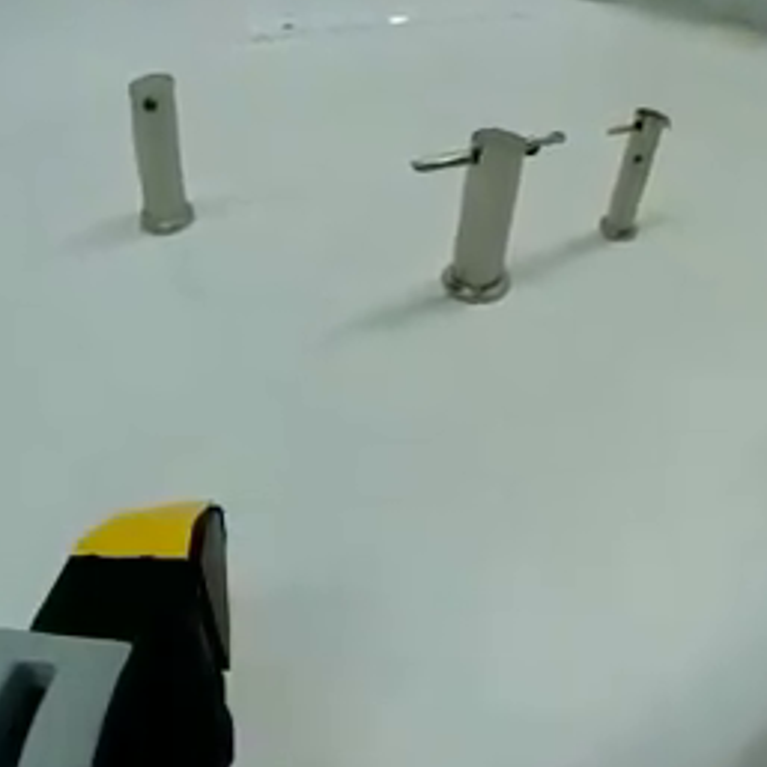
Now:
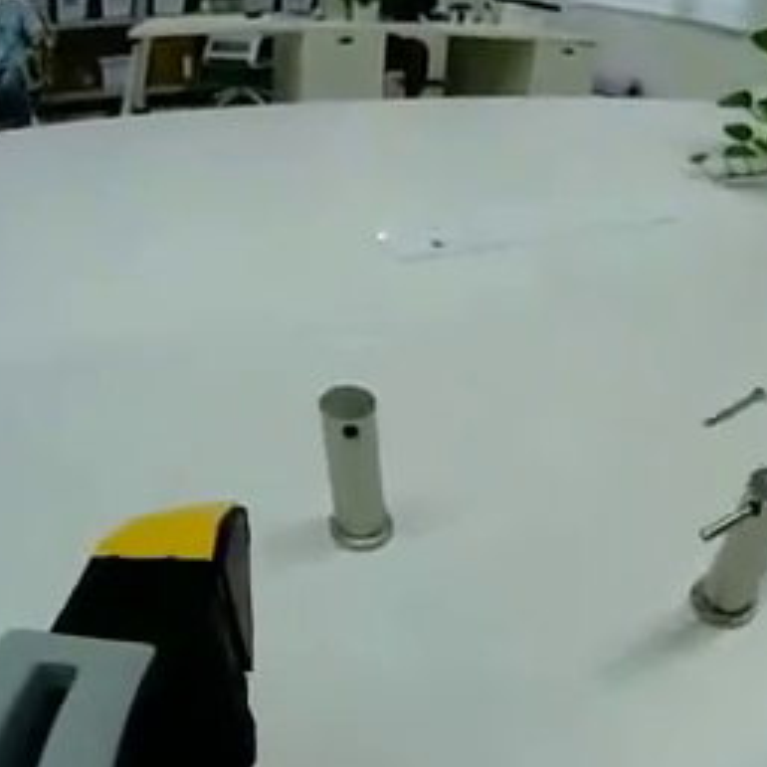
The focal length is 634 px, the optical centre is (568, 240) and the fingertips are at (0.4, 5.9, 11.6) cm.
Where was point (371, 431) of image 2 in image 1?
[169, 106]
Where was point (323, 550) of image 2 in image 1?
[129, 237]
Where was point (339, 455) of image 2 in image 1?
[143, 132]
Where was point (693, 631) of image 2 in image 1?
[439, 303]
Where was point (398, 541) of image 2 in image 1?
[196, 228]
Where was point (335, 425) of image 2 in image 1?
[138, 104]
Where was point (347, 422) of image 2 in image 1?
[146, 96]
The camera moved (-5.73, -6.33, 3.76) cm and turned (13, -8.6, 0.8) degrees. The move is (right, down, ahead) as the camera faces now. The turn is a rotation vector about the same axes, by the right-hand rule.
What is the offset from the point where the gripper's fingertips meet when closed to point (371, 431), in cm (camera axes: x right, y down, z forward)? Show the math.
Same point in image 1: (169, 106)
Lens distortion: too large to triangulate
Estimated depth ≈ 19.9 cm
Right of the camera ≈ -6.6 cm
Down from the camera ≈ 6.4 cm
Offset = (right, down, depth) − fingertips = (-6.6, 6.4, 19.9) − (0.4, 5.9, 11.6) = (-7.0, 0.5, 8.3) cm
Between the fingers? no
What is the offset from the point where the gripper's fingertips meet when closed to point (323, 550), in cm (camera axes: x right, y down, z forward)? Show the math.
Same point in image 1: (129, 237)
Lens distortion: too large to triangulate
Estimated depth ≈ 20.7 cm
Right of the camera ≈ -9.3 cm
Down from the camera ≈ 11.8 cm
Offset = (right, down, depth) − fingertips = (-9.3, 11.8, 20.7) − (0.4, 5.9, 11.6) = (-9.7, 5.9, 9.1) cm
Between the fingers? no
